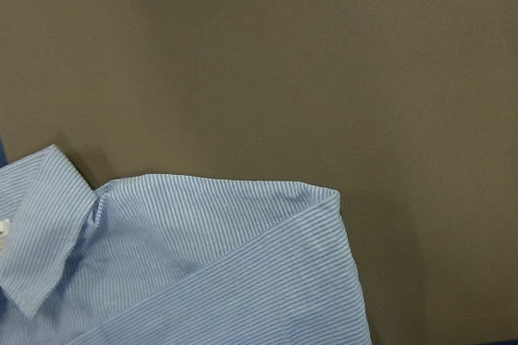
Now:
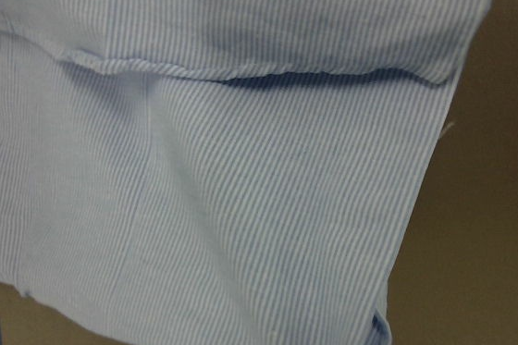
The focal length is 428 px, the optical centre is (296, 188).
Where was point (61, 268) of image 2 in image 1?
out of view
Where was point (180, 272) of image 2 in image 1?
out of view
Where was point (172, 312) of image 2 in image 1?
out of view
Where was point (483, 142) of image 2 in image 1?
out of view
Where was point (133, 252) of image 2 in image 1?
out of view
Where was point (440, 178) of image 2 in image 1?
out of view
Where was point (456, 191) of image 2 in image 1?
out of view
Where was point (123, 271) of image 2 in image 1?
out of view
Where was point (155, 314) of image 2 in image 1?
out of view
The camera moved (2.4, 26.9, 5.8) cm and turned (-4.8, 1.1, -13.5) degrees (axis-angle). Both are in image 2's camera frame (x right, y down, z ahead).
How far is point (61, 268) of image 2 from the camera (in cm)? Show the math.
Same point in image 1: out of view, so can't triangulate
Depth ≈ 25.2 cm
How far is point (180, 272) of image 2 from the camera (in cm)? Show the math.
Same point in image 1: out of view, so can't triangulate
Depth ≈ 22.9 cm
